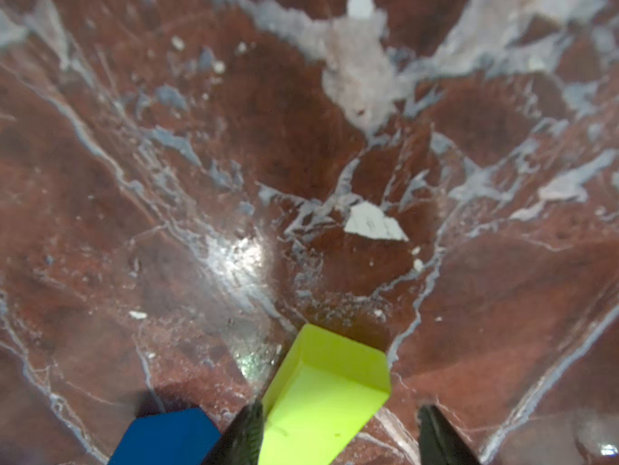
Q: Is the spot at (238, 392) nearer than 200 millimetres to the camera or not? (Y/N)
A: Y
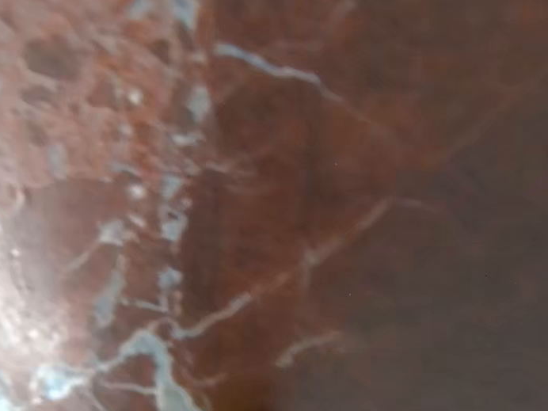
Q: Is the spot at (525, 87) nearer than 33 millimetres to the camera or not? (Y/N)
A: N
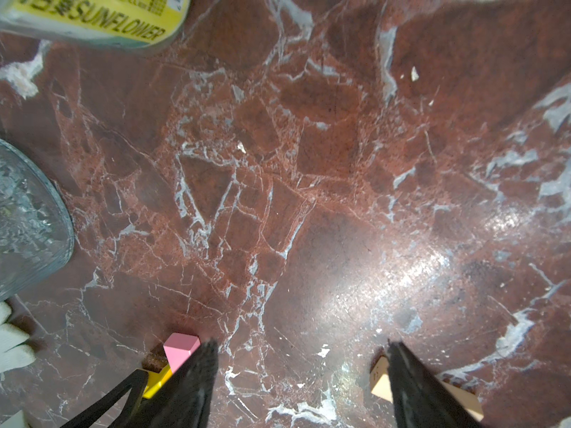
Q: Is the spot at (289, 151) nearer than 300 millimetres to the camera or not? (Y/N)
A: Y
